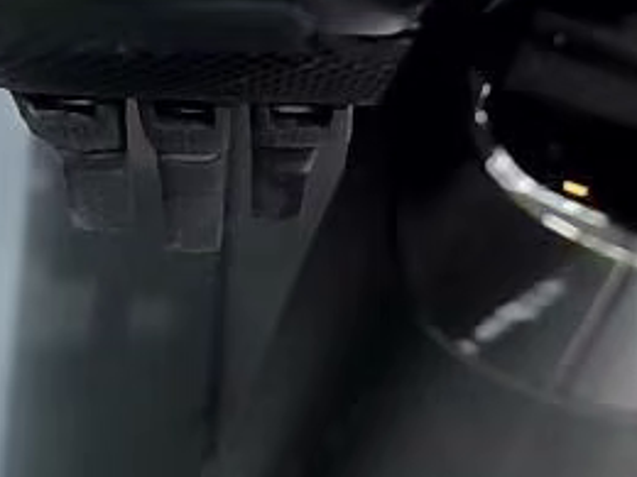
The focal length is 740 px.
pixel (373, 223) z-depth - 3 in
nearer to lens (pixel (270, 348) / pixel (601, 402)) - Pixel (601, 402)
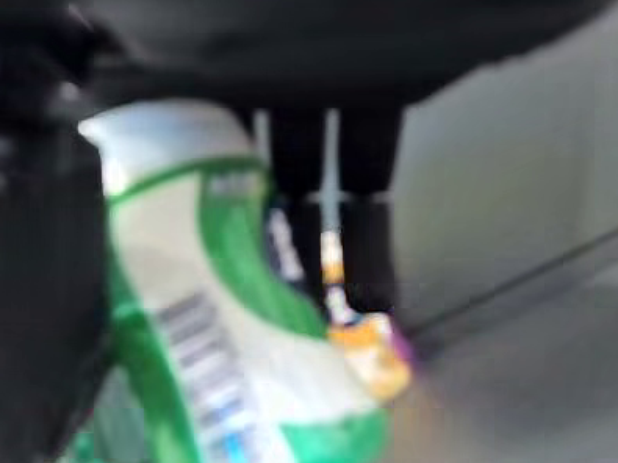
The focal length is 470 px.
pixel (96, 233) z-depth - 3 in
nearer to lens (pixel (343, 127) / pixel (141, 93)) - Pixel (141, 93)
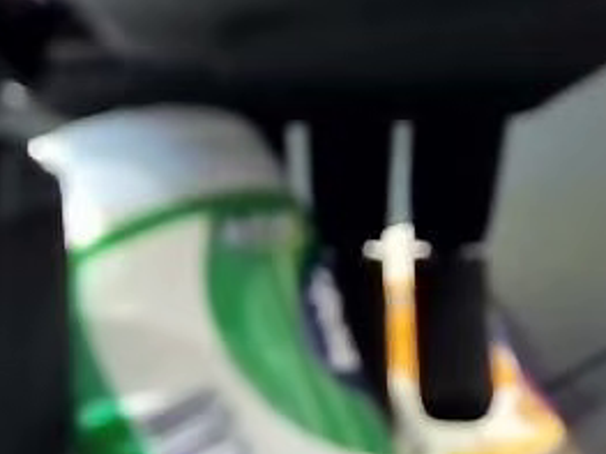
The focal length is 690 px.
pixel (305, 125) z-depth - 4 in
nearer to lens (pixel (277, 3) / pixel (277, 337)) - Pixel (277, 3)
